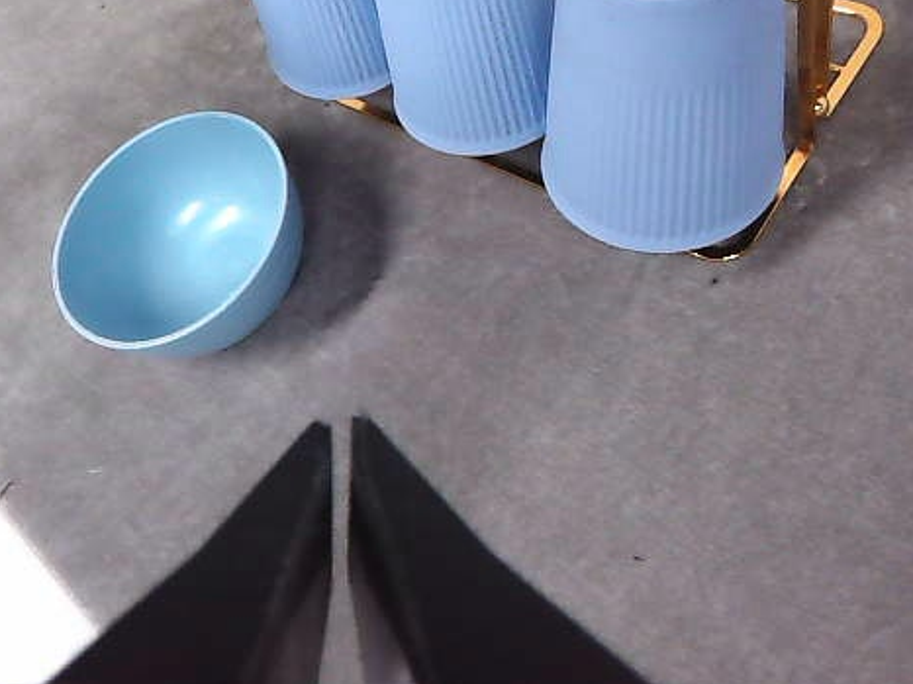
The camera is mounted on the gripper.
Query: how far should the hand go to the side and up or down to be in front of the cup at (663, 147)
Answer in mm.
Result: Right 98 mm; up 0 mm
Query: Along the approach axis only, how far from the fingertips to the bowl at (175, 255)? Answer in mm.
Result: 302 mm
Query: With respect to the gripper, is the bowl at (175, 255) located on the left or on the right?
Result: Left
Query: How far forward, along the gripper's axis, is the cup at (663, 147) from the tips of the jaws? Answer in mm.
Result: 157 mm
